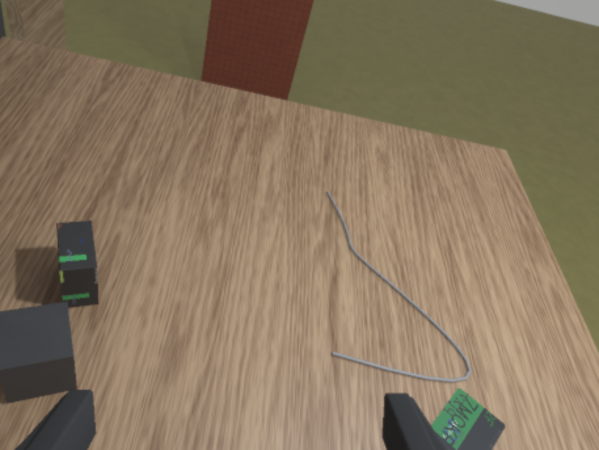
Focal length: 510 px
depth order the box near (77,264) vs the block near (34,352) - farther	the box
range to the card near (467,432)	19.6 inches
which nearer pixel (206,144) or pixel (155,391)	pixel (155,391)
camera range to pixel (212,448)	16.7 inches
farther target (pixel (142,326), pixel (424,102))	pixel (424,102)
